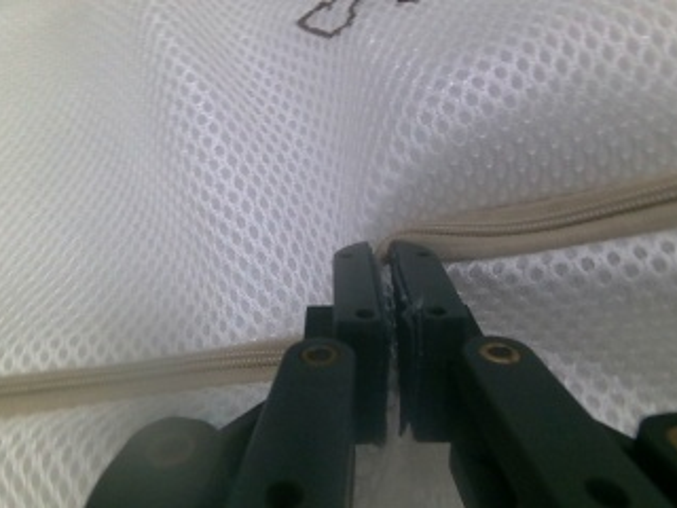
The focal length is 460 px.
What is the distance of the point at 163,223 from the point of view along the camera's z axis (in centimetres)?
16.1

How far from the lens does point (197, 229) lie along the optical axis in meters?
0.154

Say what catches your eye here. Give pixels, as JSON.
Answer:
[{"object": "zipper", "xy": [580, 212]}]

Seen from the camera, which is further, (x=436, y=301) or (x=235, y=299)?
(x=235, y=299)

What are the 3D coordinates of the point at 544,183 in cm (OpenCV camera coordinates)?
(5.3, -1.8, 11.8)

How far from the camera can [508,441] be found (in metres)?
0.056

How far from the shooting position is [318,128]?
0.160m

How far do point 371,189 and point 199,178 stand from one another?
63 millimetres

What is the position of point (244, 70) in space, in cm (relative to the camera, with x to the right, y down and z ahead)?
(-3.5, -6.8, 17.0)

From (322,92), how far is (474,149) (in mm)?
64

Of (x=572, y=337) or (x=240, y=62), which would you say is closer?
(x=572, y=337)

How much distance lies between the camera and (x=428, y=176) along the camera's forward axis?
0.130 meters

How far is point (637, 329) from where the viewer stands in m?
0.098

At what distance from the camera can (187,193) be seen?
0.161 metres

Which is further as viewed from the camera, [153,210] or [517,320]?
[153,210]

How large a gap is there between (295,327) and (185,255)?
0.172 feet

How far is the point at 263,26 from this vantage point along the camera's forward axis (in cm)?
17.3

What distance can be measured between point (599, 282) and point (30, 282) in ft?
0.576
